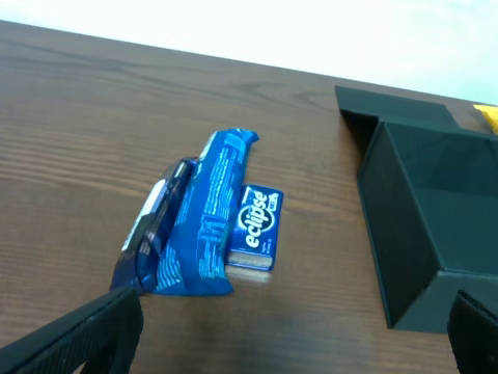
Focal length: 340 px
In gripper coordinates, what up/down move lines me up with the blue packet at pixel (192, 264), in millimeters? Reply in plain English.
The TCP, moving up or down in the gripper frame to center on the blue packet at pixel (192, 264), needs to go 79 mm down.
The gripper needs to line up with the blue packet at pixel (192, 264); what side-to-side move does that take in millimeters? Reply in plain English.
Roughly 69 mm left for the blue packet at pixel (192, 264).
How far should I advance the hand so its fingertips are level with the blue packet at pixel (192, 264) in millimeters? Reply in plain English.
115 mm along the approach axis.
